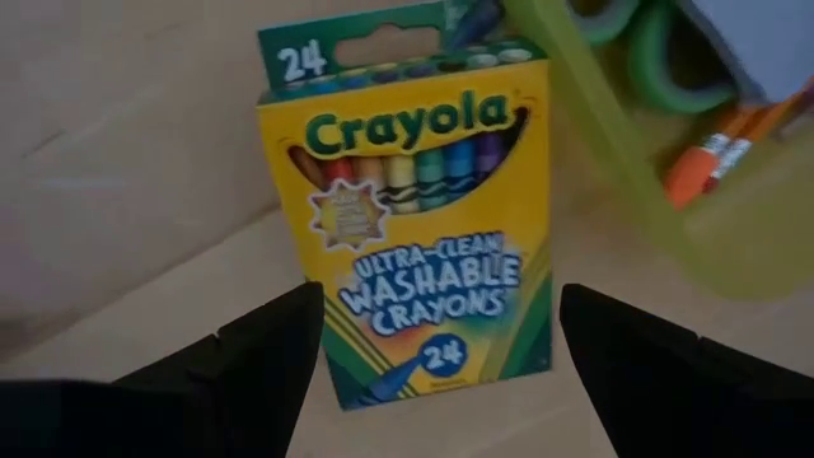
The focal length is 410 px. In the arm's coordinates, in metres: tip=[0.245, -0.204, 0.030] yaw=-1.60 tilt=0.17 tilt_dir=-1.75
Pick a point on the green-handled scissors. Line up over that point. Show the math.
Green-handled scissors: at (642, 45)
Where the gripper would land: (438, 285)
Offset right in the picture ≈ 0.061 m
Offset up in the picture ≈ 0.065 m
Picture right, in the arm's axes = (cos(yaw), sin(yaw)) = (cos(-1.60), sin(-1.60)) = (-0.029, -1.000)
Picture up, in the arm's axes = (-sin(yaw), cos(yaw)) = (1.000, -0.029)
Move = offset right * picture right + offset up * picture up = 0.061 * (-0.029, -1.000) + 0.065 * (1.000, -0.029) = (0.063, -0.063) m
Goal = tip + move = (0.245, -0.204) + (0.063, -0.063) = (0.308, -0.267) m
Distance to move = sqrt(0.063^2 + (-0.063)^2) = 0.089 m
Lined up before moving (within 0.02 m)? 0.089 >= 0.02, so no
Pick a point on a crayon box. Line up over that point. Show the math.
Crayon box: at (410, 196)
Where the gripper would land: (438, 285)
Offset right in the picture ≈ -0.009 m
Offset up in the picture ≈ 0.027 m
Picture right, in the arm's axes = (cos(yaw), sin(yaw)) = (cos(-1.60), sin(-1.60)) = (-0.029, -1.000)
Picture up, in the arm's axes = (-sin(yaw), cos(yaw)) = (1.000, -0.029)
Move = offset right * picture right + offset up * picture up = -0.009 * (-0.029, -1.000) + 0.027 * (1.000, -0.029) = (0.027, 0.008) m
Goal = tip + move = (0.245, -0.204) + (0.027, 0.008) = (0.272, -0.196) m
Distance to move = sqrt(0.027^2 + 0.008^2) = 0.028 m
Lined up before moving (within 0.02 m)? 0.028 >= 0.02, so no
